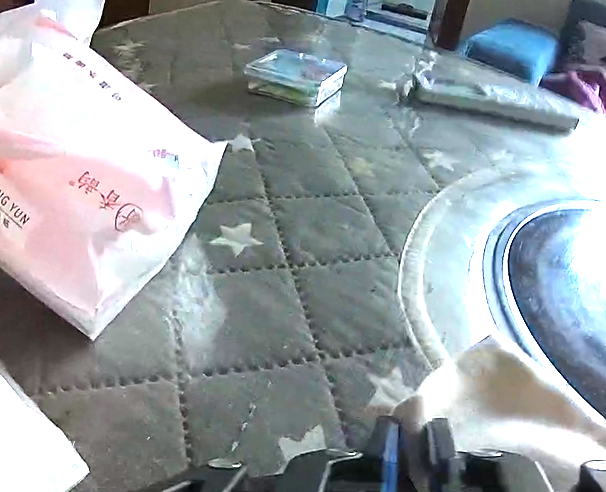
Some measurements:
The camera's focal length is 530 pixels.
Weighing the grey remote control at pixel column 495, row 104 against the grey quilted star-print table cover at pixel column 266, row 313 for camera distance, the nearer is the grey quilted star-print table cover.
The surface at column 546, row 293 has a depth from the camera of 25.1 cm.
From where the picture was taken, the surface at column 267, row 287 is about 23.0 cm away.
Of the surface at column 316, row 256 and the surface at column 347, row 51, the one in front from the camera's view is the surface at column 316, row 256.
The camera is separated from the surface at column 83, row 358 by 18.9 cm.
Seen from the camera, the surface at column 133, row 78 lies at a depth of 41.0 cm.
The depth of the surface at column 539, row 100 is 44.9 cm.
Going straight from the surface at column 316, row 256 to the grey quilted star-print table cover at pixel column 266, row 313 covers 4.6 cm.
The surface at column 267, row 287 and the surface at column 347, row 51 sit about 37.3 cm from each other.
